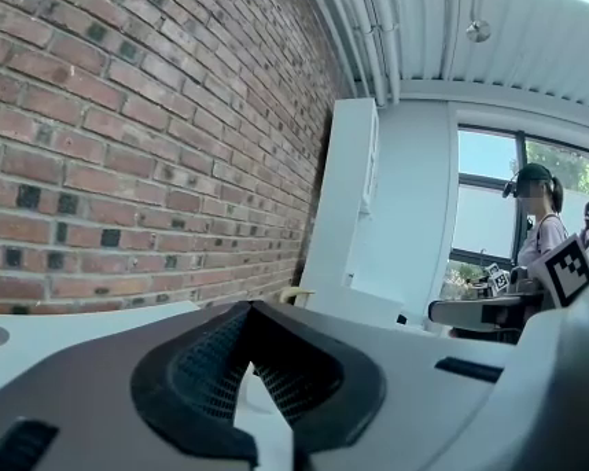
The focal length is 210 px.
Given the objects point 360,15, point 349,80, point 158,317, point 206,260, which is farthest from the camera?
point 349,80

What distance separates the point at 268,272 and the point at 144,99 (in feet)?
2.951

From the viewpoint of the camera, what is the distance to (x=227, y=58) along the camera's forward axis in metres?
0.476

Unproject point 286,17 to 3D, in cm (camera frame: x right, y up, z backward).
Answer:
(2.3, 103.4, -67.5)

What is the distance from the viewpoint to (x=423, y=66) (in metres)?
1.712

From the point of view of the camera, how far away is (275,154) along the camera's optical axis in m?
0.849

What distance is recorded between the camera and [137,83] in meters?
0.285

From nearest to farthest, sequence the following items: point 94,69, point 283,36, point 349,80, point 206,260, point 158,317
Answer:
1. point 94,69
2. point 158,317
3. point 206,260
4. point 283,36
5. point 349,80

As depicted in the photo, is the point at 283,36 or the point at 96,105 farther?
the point at 283,36

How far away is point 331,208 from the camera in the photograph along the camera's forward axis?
4.144 feet

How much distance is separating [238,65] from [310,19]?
2.948 ft

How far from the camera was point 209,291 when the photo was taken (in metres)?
0.683

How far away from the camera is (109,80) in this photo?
0.756 ft

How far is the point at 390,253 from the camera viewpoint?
2114 millimetres

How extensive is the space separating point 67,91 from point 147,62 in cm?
19.4

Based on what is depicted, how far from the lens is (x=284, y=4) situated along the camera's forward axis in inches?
25.22

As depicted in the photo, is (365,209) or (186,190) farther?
(365,209)

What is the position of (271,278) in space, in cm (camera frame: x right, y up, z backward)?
(-11.7, -22.4, -108.8)

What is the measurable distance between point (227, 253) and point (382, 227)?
72.11 inches

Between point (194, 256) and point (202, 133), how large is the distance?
0.367 meters

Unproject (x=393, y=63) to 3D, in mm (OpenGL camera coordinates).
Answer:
(953, 1425, -1415)

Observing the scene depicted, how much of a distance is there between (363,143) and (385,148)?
46.93 inches

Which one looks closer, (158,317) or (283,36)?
(158,317)
